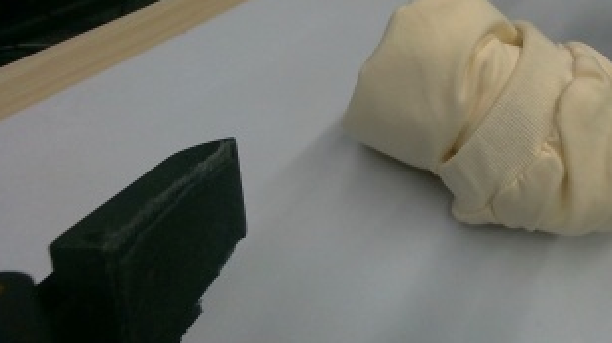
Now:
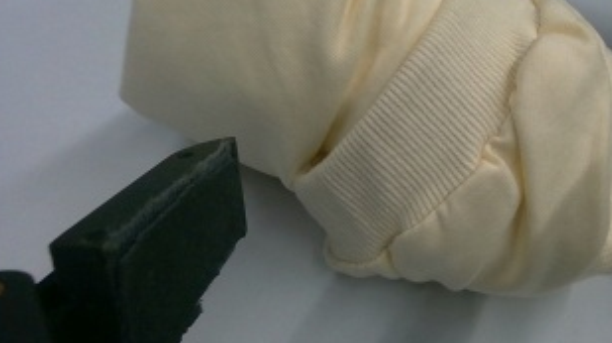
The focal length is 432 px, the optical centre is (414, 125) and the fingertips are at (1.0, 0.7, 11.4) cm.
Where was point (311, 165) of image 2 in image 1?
[448, 157]
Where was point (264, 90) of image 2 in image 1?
[424, 118]
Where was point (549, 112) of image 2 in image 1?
[579, 123]
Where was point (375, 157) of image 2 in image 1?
[483, 150]
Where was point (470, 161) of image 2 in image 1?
[534, 151]
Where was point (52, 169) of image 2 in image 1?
[292, 166]
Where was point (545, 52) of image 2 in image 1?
[576, 89]
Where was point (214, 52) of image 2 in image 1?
[399, 100]
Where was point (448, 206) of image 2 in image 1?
[524, 176]
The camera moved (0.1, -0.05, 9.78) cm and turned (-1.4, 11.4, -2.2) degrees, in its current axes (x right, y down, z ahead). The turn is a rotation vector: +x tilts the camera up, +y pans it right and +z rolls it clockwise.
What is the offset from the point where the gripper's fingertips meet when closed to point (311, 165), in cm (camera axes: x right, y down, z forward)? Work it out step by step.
Match in image 1: (448, 157)
Lens distortion: small
Without the rotation = (448, 157) rotated by (1.4, -11.4, 2.2) degrees = (361, 146)
Shift in x = 361 - 311 = 50 px
Pixels from centre = 361 - 414 = -53 px
Depth = (focal length · move right - pixels from centre · move ahead) / shift = (432 · 0.1 - (-53) · 9.78) / 50 = (43.2 - (-518.34)) / 50 = 561.54 / 50 = 11.2 cm
Right of the camera = (x - centre x) · depth / focal length = (311 - 414) · 11.2 / 432 = -2.7 cm
Down from the camera = (y - centre y) · depth / focal length = (165 - 125) · 11.2 / 432 = 1.0 cm
From the fingertips = (right, down, depth) - fingertips = (-2.7, 1.0, 11.2) - (1.0, 0.7, 11.4) = (-3.7, 0.3, -0.2) cm
Would the fingertips close on that exact spot? maybe
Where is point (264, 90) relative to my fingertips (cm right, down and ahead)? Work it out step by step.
Match in image 1: (424, 118)
Lens distortion: small
Without the rotation = (424, 118) rotated by (1.4, -11.4, 2.2) degrees = (338, 106)
Shift in x = 338 - 264 = 74 px
Pixels from centre = 338 - 414 = -76 px
Depth = (focal length · move right - pixels from centre · move ahead) / shift = (432 · 0.1 - (-76) · 9.78) / 74 = (43.2 - (-743.28)) / 74 = 786.48 / 74 = 10.6 cm
Right of the camera = (x - centre x) · depth / focal length = (264 - 414) · 10.6 / 432 = -3.7 cm
Down from the camera = (y - centre y) · depth / focal length = (90 - 125) · 10.6 / 432 = -0.9 cm
From the fingertips = (right, down, depth) - fingertips = (-3.7, -0.9, 10.6) - (1.0, 0.7, 11.4) = (-4.7, -1.6, -0.8) cm
Would the fingertips close on that exact spot? maybe
